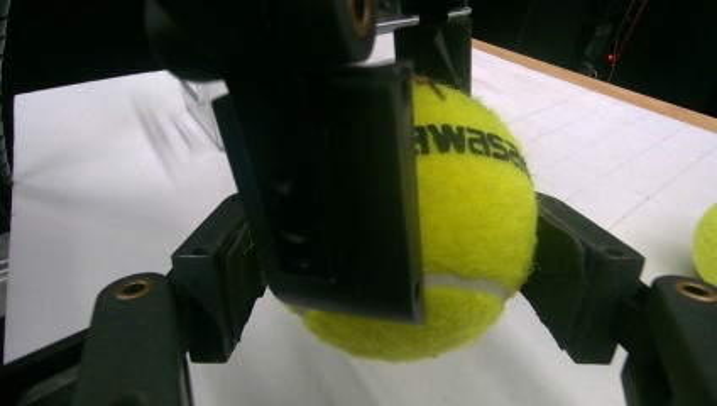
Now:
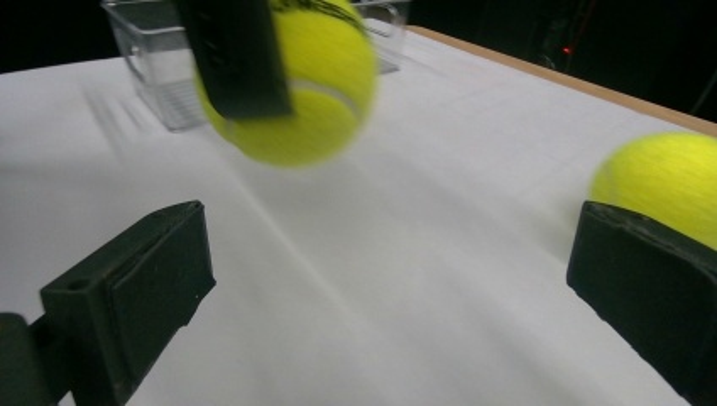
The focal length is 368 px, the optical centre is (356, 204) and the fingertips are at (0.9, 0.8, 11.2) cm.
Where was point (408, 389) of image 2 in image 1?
out of view
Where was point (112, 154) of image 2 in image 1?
[165, 175]
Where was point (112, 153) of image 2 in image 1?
[165, 173]
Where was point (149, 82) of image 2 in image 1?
[202, 100]
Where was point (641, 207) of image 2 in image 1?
out of view
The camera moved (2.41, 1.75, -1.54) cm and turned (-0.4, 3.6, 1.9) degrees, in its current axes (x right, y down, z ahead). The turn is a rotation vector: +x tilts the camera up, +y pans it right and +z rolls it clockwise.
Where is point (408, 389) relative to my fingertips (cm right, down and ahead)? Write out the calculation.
Match in image 1: out of view, so can't triangulate
Estimated depth: about 14.0 cm
Right of the camera = (x - centre x) * depth / focal length = (408 - 356) * 14.0 / 368 = 2.0 cm
Down from the camera = (y - centre y) * depth / focal length = (389 - 204) * 14.0 / 368 = 7.0 cm
Offset = (right, down, depth) - fingertips = (2.0, 7.0, 14.0) - (0.9, 0.8, 11.2) = (1.1, 6.2, 2.8) cm
Would closing now pinch that exact spot? no
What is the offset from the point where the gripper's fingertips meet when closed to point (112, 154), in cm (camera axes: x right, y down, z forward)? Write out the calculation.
Match in image 1: (165, 175)
Lens distortion: small
Corrected for the turn = (165, 175) rotated by (0.4, -3.6, -1.9) degrees = (134, 178)
Disparity in y = 178 - 154 = 24 px
Pixels from centre = 178 - 204 = -26 px
Depth = (focal length * move down - pixels from centre * move ahead) / disparity = (368 * 1.75 - (-26) * (-1.54)) / 24 = (644 - 40.04) / 24 = 603.96 / 24 = 25.2 cm
Right of the camera: about -16.9 cm
Down from the camera: about -3.4 cm
Offset = (right, down, depth) - fingertips = (-16.9, -3.4, 25.2) - (0.9, 0.8, 11.2) = (-17.8, -4.2, 14.0) cm
Would closing now pinch that exact spot? no
